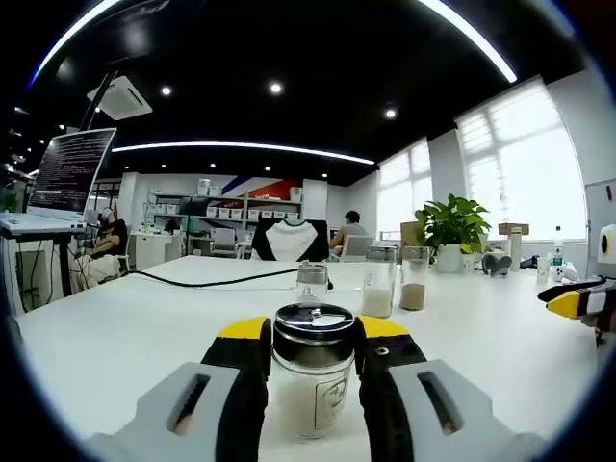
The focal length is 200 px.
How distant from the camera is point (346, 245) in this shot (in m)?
2.579

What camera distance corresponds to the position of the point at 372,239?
2540 mm

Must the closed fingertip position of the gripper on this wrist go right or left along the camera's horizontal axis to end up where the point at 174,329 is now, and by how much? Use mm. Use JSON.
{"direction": "left", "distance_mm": 179}

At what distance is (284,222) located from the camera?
50.47 inches

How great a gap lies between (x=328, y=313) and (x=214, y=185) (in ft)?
18.554

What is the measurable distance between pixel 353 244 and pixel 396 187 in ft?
6.173

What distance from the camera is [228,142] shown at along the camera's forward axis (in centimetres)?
336.8

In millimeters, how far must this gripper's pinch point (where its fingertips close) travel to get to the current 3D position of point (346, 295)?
349

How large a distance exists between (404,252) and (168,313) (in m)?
0.425

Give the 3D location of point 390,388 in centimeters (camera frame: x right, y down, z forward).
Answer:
(2.4, 5.1, 4.6)

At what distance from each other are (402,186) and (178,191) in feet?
17.920

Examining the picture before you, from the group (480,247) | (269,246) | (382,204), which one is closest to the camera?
(480,247)

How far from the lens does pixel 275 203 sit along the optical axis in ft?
16.609

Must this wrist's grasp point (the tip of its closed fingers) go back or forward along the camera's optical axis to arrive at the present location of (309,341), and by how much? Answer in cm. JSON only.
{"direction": "back", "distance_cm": 4.0}

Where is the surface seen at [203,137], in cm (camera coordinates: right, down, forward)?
(-230.0, -190.8, 341.1)

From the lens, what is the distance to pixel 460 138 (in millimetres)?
2073

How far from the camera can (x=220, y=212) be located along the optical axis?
4721 millimetres

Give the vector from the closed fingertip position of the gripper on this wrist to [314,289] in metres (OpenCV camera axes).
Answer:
(0.002, 0.033, 0.150)

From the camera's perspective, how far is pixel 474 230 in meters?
0.709

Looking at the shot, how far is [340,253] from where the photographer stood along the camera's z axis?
277.1cm

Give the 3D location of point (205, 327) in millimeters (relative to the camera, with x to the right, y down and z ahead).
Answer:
(-148, 133, 221)

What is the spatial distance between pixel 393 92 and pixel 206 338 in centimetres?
318.9

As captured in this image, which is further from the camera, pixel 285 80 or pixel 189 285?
pixel 285 80

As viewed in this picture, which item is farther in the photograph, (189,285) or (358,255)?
(358,255)

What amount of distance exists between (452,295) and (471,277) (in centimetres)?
32.6

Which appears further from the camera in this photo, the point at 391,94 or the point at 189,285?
the point at 391,94

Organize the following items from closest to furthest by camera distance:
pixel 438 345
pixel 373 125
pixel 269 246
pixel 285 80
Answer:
pixel 438 345, pixel 269 246, pixel 285 80, pixel 373 125
